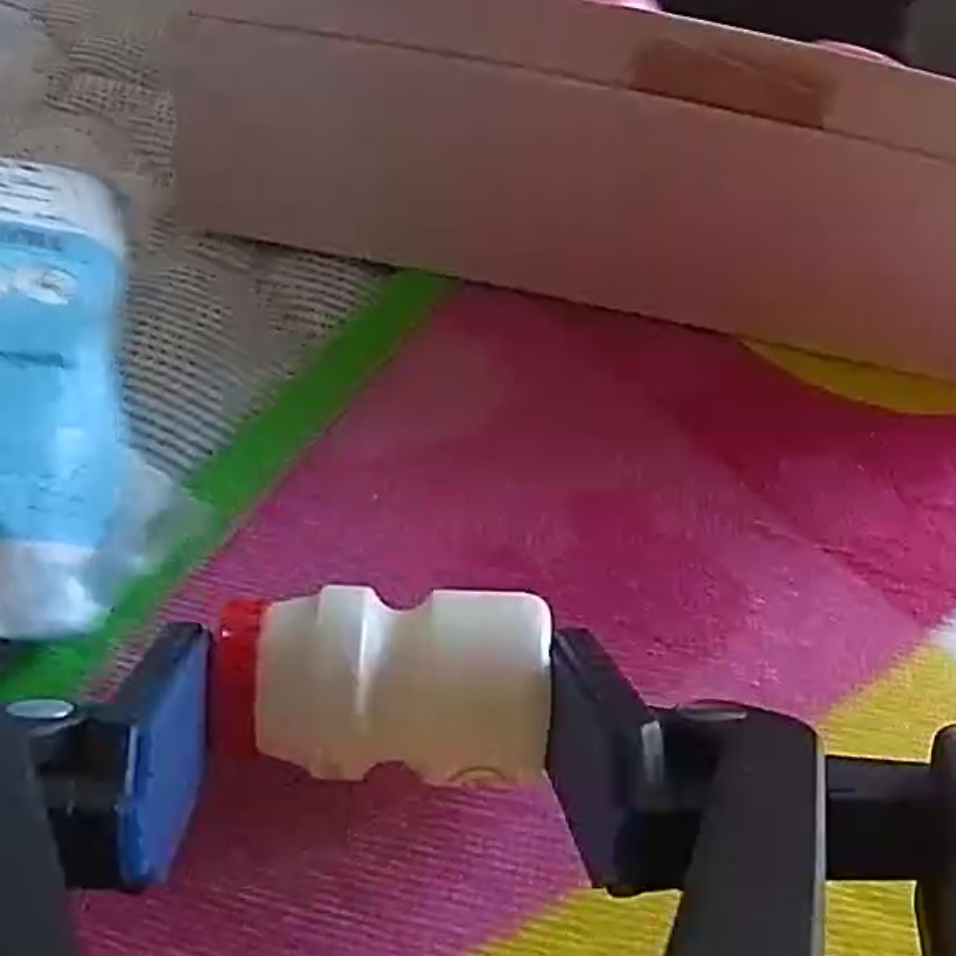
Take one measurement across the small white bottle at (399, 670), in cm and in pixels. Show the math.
True size ≈ 1.7 cm
Endpoints: (396, 767), (401, 607)
Size in the image = √((401 - 396)² + (767 - 607)²) = 160 px
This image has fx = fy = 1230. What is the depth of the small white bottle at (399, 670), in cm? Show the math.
Depth = focal length · true size / size in the image = 1230 · 1.7 / 160 = 13.1 cm
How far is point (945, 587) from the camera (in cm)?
20.1
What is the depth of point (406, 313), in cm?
25.0
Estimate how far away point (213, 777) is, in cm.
16.2
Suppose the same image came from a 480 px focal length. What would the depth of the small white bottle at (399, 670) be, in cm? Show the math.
Depth = focal length · true size / size in the image = 480 · 1.7 / 160 = 5.1 cm
